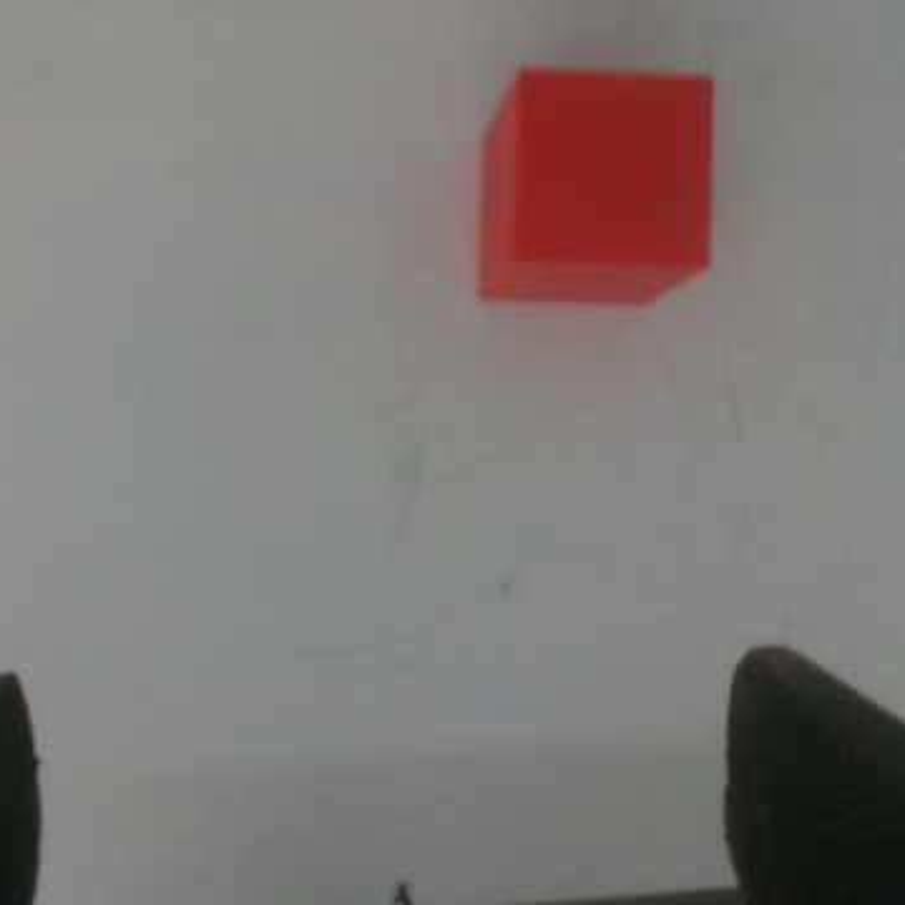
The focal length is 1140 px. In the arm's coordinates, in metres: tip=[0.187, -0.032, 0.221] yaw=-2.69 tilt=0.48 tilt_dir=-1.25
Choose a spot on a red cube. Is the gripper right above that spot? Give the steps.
Red cube: at (597, 147)
Spot straight below the gripper: (336, 624)
Error right in the picture ~ 0.065 m
Error up in the picture ~ 0.114 m
Picture right, in the arm's axes = (cos(yaw), sin(yaw)) = (cos(-2.69), sin(-2.69)) = (-0.900, -0.436)
Picture up, in the arm's axes = (-sin(yaw), cos(yaw)) = (0.436, -0.900)
Move = error right * picture right + error up * picture up = 0.065 * (-0.900, -0.436) + 0.114 * (0.436, -0.900) = (-0.009, -0.131) m
Goal = tip + move = (0.187, -0.032) + (-0.009, -0.131) = (0.178, -0.163) m
Distance to move = sqrt((-0.009)**2 + (-0.131)**2) = 0.131 m
Lined up (within 0.02 m)? 0.131 >= 0.02, so no
